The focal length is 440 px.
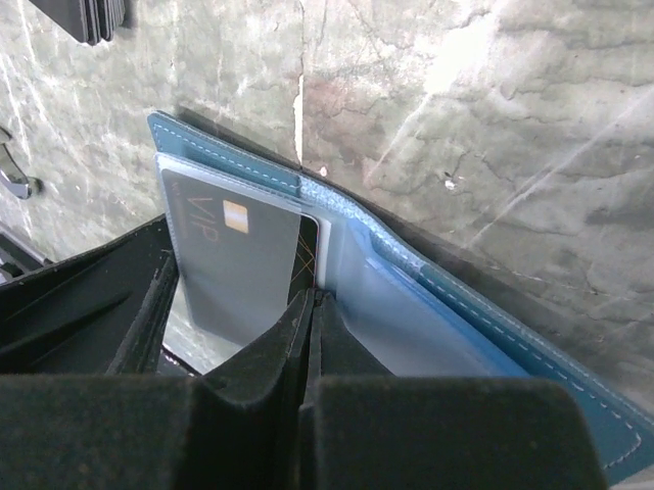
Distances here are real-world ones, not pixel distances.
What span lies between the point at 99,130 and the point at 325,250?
12.1cm

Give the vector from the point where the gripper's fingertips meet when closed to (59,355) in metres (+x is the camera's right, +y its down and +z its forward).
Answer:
(-0.089, 0.021, 0.005)

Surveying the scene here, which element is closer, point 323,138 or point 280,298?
point 323,138

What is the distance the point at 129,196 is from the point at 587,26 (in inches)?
7.47

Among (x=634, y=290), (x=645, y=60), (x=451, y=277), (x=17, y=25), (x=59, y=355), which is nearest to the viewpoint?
(x=645, y=60)

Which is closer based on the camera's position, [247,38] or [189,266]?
[247,38]

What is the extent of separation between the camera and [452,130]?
0.305ft

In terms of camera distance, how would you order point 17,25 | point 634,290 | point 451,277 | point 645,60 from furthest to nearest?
point 17,25 → point 451,277 → point 634,290 → point 645,60

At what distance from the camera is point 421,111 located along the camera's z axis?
0.095 metres

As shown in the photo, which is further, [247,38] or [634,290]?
[247,38]

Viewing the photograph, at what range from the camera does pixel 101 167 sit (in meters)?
0.205

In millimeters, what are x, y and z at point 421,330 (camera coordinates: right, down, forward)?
(26, 23, 121)

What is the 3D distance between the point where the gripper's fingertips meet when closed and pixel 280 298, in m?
0.014

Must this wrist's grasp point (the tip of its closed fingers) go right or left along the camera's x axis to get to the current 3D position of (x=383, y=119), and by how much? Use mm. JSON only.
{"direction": "right", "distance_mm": 17}

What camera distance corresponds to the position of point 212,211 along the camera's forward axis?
0.472 ft

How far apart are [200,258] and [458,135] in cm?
10.7

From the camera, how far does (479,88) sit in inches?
3.34

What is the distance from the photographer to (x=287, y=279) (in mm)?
147

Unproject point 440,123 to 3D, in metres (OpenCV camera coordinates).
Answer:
(0.024, -0.026, 0.094)

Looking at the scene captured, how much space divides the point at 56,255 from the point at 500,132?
1.159 feet

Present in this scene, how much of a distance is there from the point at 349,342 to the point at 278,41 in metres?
0.073

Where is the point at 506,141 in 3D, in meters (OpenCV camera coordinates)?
(0.036, -0.021, 0.087)

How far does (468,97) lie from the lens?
0.286 feet

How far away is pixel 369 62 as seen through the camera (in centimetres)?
9.6

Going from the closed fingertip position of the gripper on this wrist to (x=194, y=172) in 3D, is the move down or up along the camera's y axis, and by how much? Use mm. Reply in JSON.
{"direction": "up", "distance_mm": 40}

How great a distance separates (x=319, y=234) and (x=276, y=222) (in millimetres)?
14

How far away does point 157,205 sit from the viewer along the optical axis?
193 millimetres
